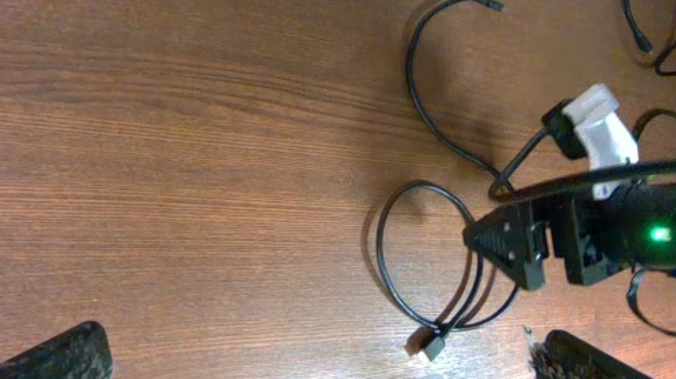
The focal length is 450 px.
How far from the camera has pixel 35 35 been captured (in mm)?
282

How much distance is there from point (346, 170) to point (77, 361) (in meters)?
0.304

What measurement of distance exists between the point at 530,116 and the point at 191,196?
359 millimetres

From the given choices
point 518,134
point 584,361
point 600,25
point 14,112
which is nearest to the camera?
point 584,361

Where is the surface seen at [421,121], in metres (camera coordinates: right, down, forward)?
(0.076, -0.062, 0.414)

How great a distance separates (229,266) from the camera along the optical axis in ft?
1.069

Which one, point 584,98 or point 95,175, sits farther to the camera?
point 584,98

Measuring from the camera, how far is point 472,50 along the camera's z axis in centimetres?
44.9

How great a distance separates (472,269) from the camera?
1.402 feet

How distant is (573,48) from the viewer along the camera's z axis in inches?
20.48

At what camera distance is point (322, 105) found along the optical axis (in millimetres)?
370

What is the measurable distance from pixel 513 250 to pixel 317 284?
0.493ft

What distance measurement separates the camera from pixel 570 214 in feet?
0.988

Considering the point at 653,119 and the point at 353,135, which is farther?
the point at 653,119

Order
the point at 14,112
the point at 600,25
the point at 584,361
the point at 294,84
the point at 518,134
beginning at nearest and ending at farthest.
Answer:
the point at 584,361
the point at 14,112
the point at 294,84
the point at 518,134
the point at 600,25

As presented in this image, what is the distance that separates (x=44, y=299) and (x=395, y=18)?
0.352 m

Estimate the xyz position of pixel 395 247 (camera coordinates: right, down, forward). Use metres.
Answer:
(0.050, 0.050, 0.391)

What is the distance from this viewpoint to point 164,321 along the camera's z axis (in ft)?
0.996

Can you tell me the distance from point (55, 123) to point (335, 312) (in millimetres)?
241

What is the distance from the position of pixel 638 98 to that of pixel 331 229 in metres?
0.464

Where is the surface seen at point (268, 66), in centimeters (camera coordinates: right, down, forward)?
(-5.5, -9.6, 35.2)

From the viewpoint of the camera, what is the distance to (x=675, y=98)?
609mm
